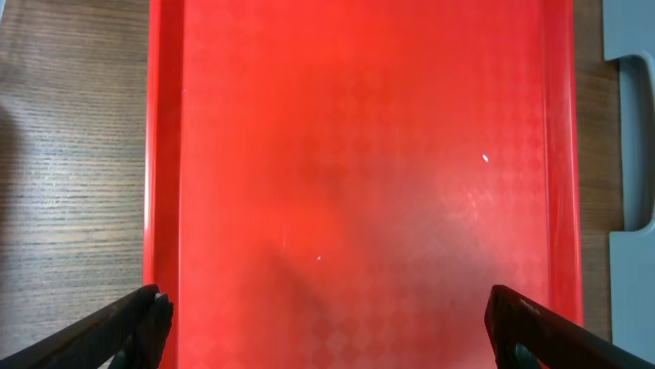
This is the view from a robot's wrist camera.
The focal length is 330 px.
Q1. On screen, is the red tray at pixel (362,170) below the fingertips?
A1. No.

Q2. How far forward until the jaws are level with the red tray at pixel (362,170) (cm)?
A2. Roughly 12.6 cm.

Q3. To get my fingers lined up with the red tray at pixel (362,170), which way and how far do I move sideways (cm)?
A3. Something like 2.3 cm to the right.

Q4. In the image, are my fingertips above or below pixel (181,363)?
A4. In the image, the fingertips are above pixel (181,363).

